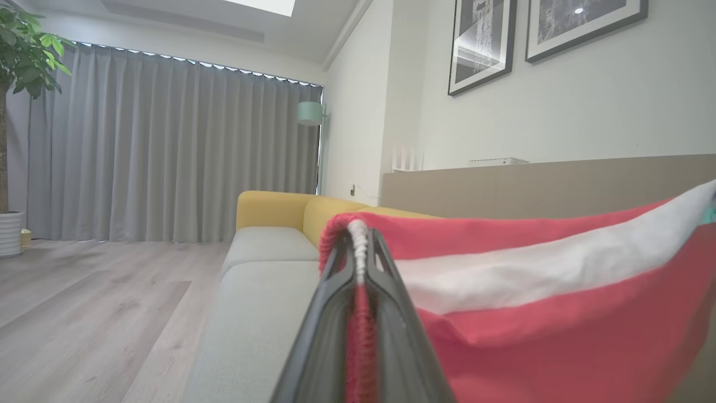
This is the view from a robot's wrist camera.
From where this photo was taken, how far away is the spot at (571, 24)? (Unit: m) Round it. roughly 0.98 metres
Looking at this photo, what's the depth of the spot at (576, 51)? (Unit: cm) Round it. roughly 99 centimetres
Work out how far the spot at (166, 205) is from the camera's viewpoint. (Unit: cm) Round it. roughly 307 centimetres
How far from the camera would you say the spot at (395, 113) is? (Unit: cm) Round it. roughly 185 centimetres
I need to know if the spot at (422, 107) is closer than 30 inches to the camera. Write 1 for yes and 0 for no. 0
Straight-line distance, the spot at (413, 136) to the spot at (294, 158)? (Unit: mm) roughly 2062 millimetres
